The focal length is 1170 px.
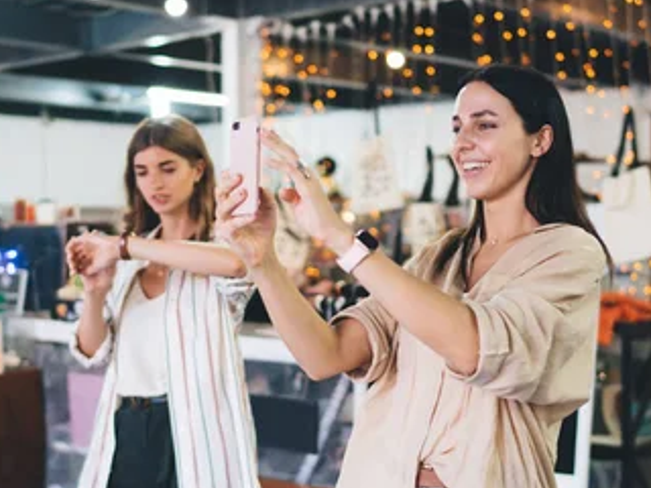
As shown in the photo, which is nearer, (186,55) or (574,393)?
(574,393)

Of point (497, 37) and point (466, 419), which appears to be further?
point (497, 37)

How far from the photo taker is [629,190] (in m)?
5.23

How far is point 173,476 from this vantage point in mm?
2612

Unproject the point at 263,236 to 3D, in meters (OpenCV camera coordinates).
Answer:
(-0.09, -0.01, 1.66)

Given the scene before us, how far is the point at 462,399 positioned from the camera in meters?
1.63

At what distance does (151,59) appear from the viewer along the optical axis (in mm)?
9481

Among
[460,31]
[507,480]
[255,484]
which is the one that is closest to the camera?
[507,480]

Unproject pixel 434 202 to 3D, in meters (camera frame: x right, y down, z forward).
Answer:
(0.60, -0.23, 6.47)

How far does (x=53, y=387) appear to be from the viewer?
5125 millimetres

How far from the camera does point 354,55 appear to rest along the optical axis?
7930mm

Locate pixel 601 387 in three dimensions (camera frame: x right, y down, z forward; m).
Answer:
(1.22, 0.64, 5.10)

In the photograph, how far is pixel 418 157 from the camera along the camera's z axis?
729 cm

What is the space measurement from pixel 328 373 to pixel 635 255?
3767 millimetres

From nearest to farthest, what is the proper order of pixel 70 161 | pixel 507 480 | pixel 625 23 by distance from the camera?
pixel 507 480 → pixel 625 23 → pixel 70 161

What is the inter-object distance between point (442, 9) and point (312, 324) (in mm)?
5565

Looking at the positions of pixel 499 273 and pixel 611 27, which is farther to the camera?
pixel 611 27

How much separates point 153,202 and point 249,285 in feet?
0.99

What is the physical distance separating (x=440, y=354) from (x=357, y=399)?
8.52 feet

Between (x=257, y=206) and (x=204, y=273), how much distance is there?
3.10 ft

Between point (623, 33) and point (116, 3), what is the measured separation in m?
2.83

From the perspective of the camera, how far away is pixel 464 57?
8161 millimetres

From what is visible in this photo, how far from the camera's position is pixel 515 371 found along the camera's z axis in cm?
150
